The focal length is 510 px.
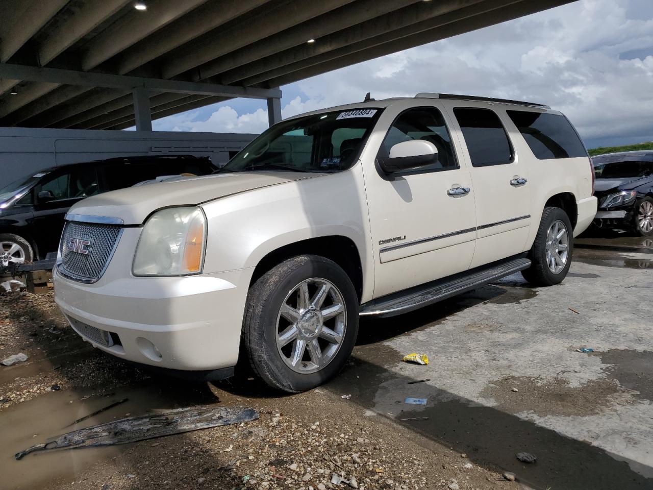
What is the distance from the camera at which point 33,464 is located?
2.48 m

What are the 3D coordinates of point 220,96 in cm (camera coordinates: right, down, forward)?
(-527, -740, 2531)

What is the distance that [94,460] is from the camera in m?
2.48

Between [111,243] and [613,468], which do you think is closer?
[613,468]

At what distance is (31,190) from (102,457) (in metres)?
6.75

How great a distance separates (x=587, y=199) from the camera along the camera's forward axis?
571 cm

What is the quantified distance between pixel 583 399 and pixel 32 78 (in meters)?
20.4

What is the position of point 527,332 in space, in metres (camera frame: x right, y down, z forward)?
(1.61, 0.70, 4.07)

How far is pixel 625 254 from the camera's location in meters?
7.50

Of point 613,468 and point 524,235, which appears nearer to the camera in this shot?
point 613,468

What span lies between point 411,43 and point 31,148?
13331 mm

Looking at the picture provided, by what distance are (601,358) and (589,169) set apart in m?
2.96

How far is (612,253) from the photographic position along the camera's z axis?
25.2 ft

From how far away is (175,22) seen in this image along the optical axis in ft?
52.0

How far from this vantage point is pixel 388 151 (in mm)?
3607

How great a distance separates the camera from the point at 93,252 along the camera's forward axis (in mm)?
2955

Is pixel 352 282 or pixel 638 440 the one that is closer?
pixel 638 440

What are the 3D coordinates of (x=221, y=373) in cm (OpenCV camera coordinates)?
(-57, 69, 275)

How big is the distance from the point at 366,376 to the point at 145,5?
44.9 feet

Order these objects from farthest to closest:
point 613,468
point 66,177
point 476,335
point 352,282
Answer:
point 66,177 → point 476,335 → point 352,282 → point 613,468

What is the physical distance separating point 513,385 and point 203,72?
21.1 m

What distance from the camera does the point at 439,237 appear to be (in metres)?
3.77

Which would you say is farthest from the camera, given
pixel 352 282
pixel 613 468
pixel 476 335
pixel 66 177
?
pixel 66 177
